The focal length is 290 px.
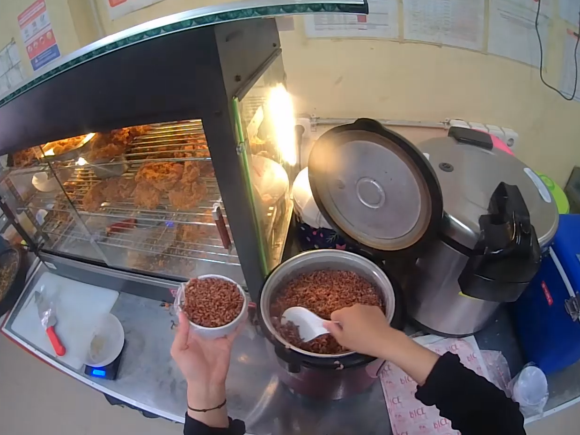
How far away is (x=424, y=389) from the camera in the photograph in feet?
1.042

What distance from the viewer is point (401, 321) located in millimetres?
645

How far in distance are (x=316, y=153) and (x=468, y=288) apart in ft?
1.214

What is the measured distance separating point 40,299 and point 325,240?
974 millimetres

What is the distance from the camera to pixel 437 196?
1.294 feet

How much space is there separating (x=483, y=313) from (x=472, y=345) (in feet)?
0.267

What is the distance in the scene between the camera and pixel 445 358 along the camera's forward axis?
0.322 m

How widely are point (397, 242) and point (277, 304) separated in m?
0.253

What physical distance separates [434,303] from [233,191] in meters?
0.502

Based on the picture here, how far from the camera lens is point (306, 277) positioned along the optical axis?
23.15 inches

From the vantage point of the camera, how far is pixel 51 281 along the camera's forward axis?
0.785 metres

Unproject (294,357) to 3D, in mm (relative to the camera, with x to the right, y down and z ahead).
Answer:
(11, 216, 412)

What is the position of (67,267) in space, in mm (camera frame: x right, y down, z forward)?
(-769, 172, 774)

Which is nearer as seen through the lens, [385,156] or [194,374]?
[194,374]

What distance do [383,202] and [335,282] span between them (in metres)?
0.185

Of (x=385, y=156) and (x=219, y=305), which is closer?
(x=219, y=305)

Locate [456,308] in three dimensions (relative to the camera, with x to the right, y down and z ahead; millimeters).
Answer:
(384, 201, 557)

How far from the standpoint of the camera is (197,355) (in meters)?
0.323

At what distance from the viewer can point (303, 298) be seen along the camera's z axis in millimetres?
524

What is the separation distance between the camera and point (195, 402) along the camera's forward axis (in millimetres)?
303
